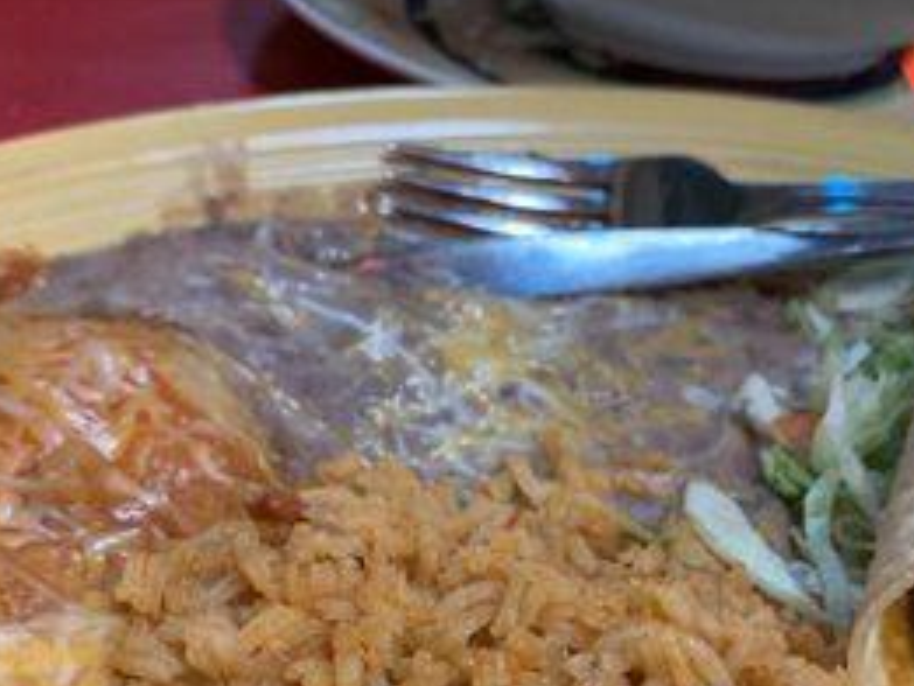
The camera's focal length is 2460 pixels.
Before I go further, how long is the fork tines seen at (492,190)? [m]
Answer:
Estimated 0.045 metres.
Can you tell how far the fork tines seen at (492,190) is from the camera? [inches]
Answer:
It's roughly 19.0 inches from the lens.
